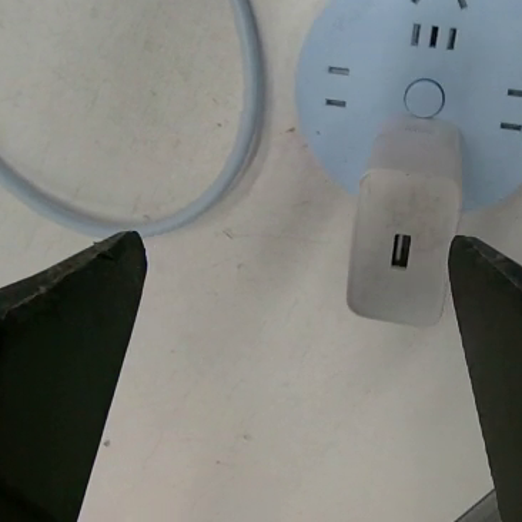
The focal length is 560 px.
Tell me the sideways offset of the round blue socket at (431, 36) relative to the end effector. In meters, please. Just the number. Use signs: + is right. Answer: 0.046
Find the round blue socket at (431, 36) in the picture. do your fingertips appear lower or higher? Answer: lower
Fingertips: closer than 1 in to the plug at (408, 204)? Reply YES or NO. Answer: NO
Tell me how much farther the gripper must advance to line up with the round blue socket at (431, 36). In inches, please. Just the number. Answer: 3.4
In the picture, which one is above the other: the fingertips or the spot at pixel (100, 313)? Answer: the fingertips
